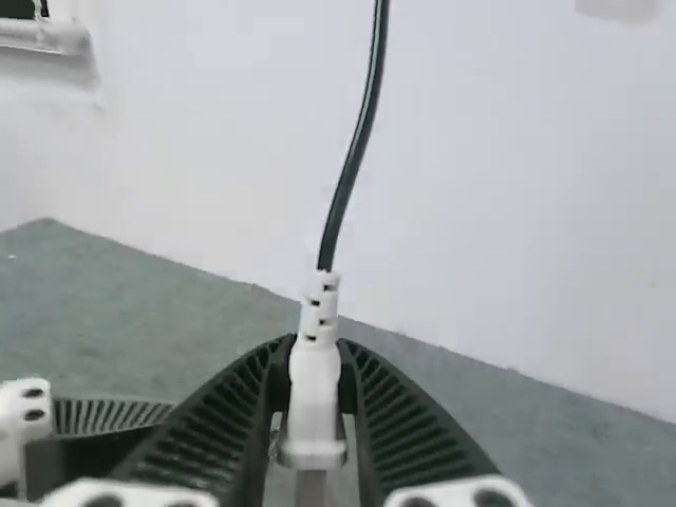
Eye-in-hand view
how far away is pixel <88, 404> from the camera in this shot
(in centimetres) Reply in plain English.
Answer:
Its depth is about 16.3 cm.
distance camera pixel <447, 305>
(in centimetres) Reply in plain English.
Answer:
50.8 cm.
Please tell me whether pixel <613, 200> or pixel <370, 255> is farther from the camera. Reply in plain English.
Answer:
I'd go with pixel <370, 255>.
